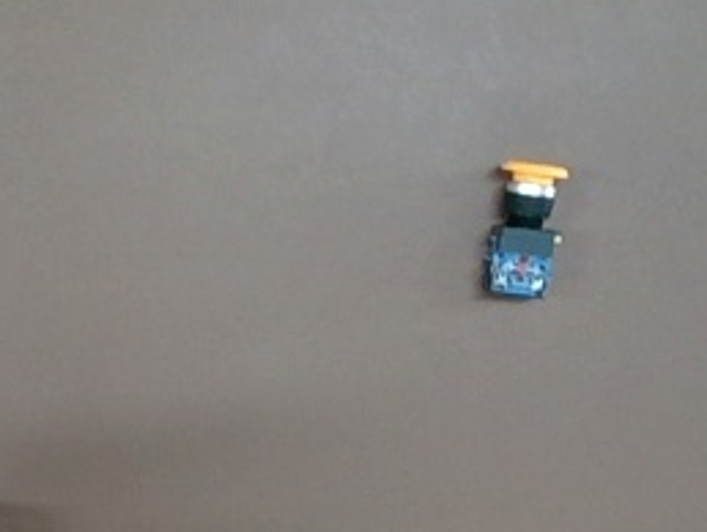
**Question:** How far away does the spot at pixel <15, 64> sit from the point where this was shot? A rough figure will do.
**Answer:** 63 centimeters

**Question:** Tell me how far into the scene the spot at pixel <587, 231> sits, measured from the camera. A rough figure will do.
**Answer:** 67 centimeters

**Question:** Along the viewing direction, how far away is the spot at pixel <12, 231>? A rough figure will do.
**Answer:** 64 centimeters

**Question:** The spot at pixel <201, 78> — depth? A rough figure will do.
**Answer:** 64 centimeters

